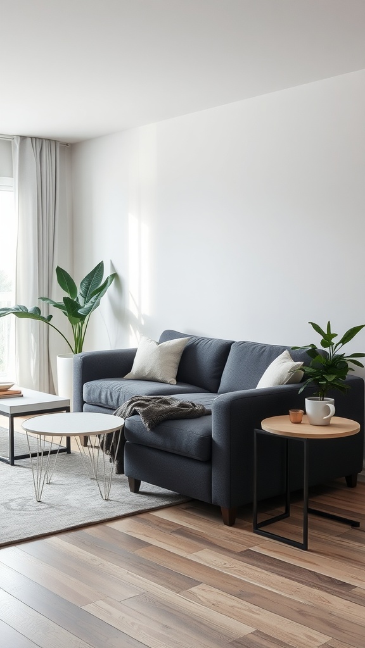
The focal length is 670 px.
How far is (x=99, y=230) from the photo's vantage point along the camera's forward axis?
21.5ft

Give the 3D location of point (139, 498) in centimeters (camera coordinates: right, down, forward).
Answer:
(-25, 100, 384)

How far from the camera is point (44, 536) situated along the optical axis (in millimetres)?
3291

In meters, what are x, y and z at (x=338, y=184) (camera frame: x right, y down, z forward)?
(1.02, -0.92, 4.38)

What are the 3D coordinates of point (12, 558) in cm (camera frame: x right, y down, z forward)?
(-77, 106, 303)

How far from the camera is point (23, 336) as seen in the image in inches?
262

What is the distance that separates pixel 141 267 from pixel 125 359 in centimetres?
106

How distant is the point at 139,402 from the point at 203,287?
170 cm

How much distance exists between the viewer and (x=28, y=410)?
4.60 meters

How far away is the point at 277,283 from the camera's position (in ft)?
15.8

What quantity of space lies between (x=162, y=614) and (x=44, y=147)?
5.14 metres

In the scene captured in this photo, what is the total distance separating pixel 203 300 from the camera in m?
5.42

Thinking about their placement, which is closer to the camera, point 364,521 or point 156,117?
point 364,521

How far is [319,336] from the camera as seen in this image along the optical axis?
4547 millimetres

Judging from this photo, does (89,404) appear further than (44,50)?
Yes

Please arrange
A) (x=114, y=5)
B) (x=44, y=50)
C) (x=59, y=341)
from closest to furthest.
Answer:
1. (x=114, y=5)
2. (x=44, y=50)
3. (x=59, y=341)

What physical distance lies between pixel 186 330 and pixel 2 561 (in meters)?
2.92

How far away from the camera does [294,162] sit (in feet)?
15.3

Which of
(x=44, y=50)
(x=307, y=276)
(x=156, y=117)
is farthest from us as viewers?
(x=156, y=117)

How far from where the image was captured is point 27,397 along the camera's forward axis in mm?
4898

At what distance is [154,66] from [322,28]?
3.68ft

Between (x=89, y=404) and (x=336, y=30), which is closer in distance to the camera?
(x=336, y=30)

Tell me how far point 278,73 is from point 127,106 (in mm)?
1389
